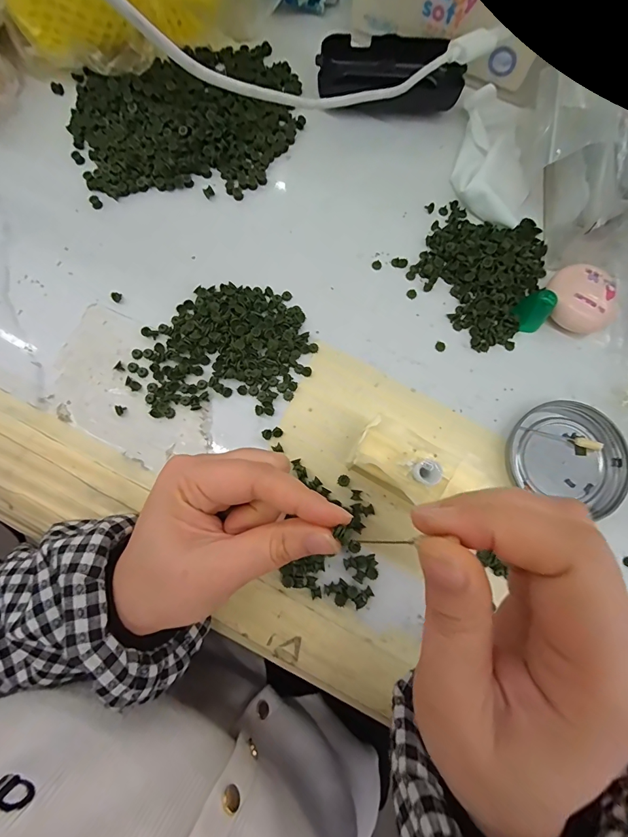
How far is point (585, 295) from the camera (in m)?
0.26
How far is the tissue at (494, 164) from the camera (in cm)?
29.5
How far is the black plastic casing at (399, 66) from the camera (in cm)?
30.5
